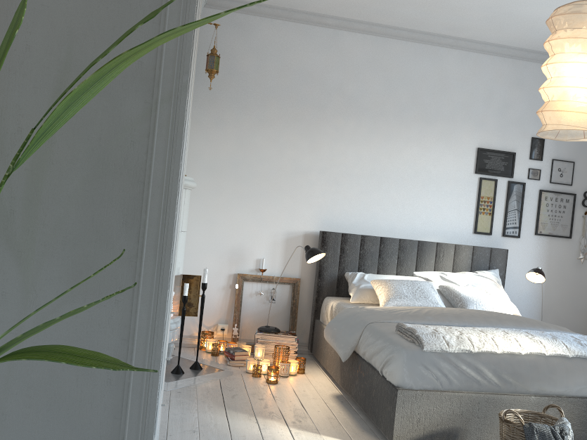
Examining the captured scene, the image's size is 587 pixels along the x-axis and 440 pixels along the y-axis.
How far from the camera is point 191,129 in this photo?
508 cm

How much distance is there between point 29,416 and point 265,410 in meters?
2.37

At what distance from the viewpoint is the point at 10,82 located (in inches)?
52.6

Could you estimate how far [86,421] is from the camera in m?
1.37

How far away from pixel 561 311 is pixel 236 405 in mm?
3466

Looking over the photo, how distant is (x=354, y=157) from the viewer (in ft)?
17.4

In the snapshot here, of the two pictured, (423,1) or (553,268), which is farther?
(553,268)

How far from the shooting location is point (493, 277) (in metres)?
5.18

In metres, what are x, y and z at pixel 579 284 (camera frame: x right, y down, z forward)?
(2.66, 0.60, 5.69)

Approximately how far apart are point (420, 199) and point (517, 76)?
1430 millimetres

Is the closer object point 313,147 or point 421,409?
point 421,409

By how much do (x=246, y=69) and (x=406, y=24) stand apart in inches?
54.4

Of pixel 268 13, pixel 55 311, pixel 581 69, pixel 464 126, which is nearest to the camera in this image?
pixel 55 311

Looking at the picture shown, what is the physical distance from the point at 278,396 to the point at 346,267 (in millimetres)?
1523

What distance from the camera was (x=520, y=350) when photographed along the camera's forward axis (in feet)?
10.6

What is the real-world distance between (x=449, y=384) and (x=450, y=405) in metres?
0.11

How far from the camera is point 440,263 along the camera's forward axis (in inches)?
208

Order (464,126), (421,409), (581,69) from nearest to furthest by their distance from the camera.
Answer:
(581,69), (421,409), (464,126)

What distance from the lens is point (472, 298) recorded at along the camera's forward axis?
4656 millimetres

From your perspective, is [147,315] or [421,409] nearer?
[147,315]

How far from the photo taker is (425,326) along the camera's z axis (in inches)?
136

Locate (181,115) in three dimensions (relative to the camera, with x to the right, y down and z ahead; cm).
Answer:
(-25, -23, 139)

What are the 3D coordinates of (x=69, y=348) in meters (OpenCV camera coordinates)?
(-0.31, 0.18, 0.88)
